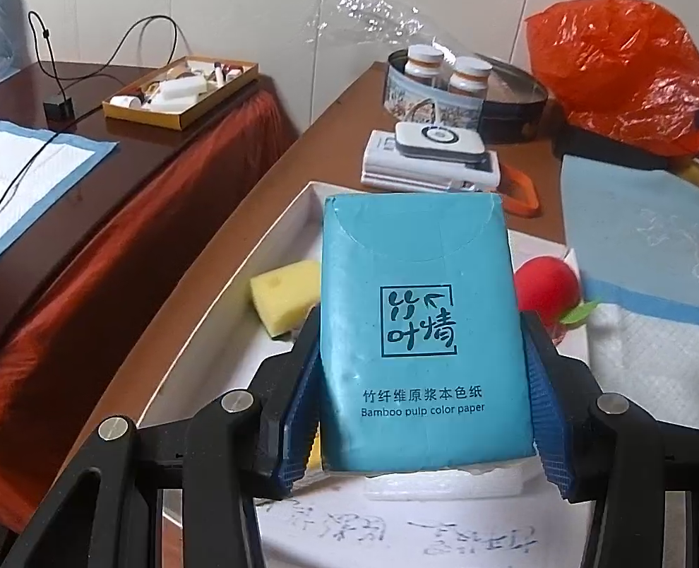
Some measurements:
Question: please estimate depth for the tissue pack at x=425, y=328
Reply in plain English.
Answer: Along the camera's viewing axis, the tissue pack at x=425, y=328 is 9.9 cm out.

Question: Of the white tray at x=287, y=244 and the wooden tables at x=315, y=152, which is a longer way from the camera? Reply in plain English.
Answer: For the white tray at x=287, y=244 versus the wooden tables at x=315, y=152, the deeper object is the wooden tables.

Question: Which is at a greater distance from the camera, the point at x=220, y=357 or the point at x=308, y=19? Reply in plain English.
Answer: When the point at x=220, y=357 and the point at x=308, y=19 are compared by camera distance, the farther is the point at x=308, y=19.

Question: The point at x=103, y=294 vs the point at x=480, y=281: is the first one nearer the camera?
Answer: Nope

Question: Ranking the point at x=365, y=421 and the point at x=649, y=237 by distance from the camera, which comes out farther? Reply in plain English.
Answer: Of the point at x=365, y=421 and the point at x=649, y=237, the one with the larger depth is the point at x=649, y=237.

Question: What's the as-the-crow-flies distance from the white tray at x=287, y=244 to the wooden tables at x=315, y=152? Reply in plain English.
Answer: Measured point to point, the white tray at x=287, y=244 and the wooden tables at x=315, y=152 are 17.7 cm apart.

